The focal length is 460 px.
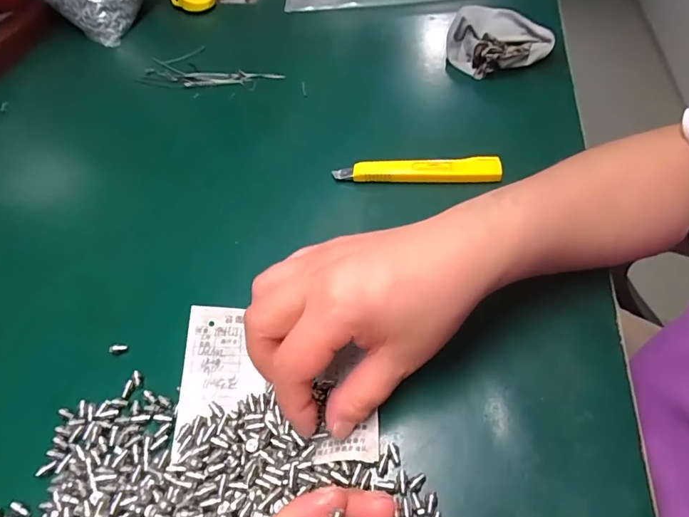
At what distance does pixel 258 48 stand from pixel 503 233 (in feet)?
1.529

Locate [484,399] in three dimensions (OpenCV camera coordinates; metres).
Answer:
(0.077, 0.077, 0.251)

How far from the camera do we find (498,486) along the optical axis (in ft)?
0.740

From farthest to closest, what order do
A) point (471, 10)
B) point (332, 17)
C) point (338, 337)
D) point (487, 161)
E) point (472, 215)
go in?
1. point (332, 17)
2. point (471, 10)
3. point (487, 161)
4. point (472, 215)
5. point (338, 337)

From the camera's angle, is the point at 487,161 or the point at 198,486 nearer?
the point at 198,486

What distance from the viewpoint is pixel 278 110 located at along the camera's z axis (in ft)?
1.668

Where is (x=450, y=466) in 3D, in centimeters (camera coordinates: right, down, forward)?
(5.3, 10.4, 23.3)

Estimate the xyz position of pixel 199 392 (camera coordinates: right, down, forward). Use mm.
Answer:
(-81, 75, 261)

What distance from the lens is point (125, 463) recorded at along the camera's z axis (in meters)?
0.244

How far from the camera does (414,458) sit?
0.776ft

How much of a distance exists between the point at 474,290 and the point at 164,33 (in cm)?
57.0

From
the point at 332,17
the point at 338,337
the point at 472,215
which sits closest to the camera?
the point at 338,337

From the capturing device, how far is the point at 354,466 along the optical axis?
0.233 metres

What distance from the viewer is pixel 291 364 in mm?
212

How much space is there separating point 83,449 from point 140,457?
32 millimetres

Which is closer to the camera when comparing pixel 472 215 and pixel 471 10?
pixel 472 215

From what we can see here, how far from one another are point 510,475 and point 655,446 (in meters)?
0.074

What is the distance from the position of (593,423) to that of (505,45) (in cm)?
35.4

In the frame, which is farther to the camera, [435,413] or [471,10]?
[471,10]

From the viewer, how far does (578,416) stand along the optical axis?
0.790 ft

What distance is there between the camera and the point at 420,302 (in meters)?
0.212

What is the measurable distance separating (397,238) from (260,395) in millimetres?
117

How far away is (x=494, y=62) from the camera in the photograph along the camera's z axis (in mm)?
422
